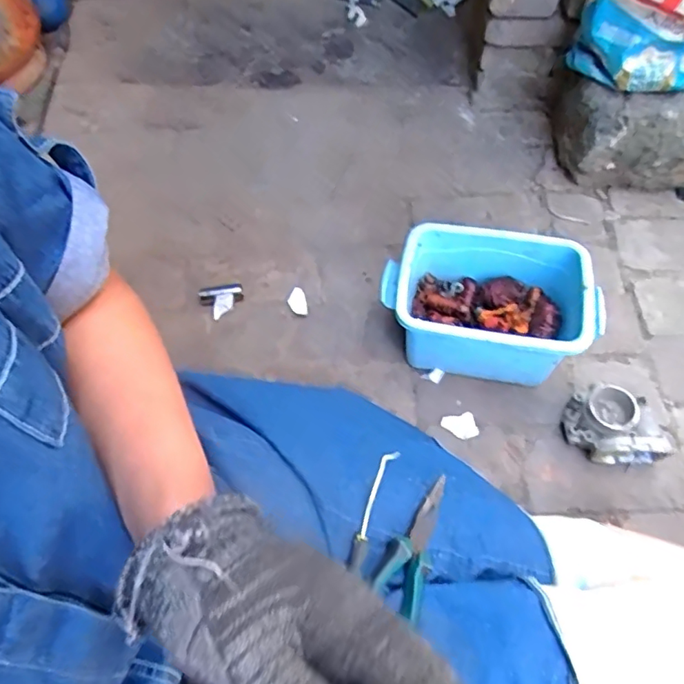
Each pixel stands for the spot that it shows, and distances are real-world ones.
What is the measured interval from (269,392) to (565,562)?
39.3cm

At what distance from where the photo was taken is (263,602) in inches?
7.24

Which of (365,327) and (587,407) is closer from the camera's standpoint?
(587,407)

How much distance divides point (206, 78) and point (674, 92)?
927 mm

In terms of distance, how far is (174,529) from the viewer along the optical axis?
199 mm

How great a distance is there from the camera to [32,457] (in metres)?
0.220

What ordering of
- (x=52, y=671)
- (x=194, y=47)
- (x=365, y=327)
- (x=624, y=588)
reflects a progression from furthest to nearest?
1. (x=194, y=47)
2. (x=365, y=327)
3. (x=624, y=588)
4. (x=52, y=671)

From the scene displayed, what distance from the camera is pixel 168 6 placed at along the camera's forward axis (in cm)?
137.2

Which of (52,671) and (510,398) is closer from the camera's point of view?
(52,671)

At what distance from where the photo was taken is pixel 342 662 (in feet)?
0.613

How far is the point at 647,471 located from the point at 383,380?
40.3 cm

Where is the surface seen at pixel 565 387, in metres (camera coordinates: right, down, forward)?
(0.353, 0.072, 0.839)

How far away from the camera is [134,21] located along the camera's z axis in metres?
1.333

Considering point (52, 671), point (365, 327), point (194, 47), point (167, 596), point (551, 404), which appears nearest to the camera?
point (167, 596)

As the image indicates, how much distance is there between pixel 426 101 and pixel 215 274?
24.02 inches

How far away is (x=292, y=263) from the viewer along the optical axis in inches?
40.28

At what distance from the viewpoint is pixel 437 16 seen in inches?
50.71

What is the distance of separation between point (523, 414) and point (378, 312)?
0.289 metres

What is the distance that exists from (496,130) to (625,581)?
2.983 feet

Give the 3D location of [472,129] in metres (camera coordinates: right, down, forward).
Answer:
(0.279, -0.454, 1.135)

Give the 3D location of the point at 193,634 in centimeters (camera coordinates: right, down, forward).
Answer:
(-5.0, 9.9, 18.0)

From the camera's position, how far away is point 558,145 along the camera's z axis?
103.3cm

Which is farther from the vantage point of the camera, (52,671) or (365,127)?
(365,127)
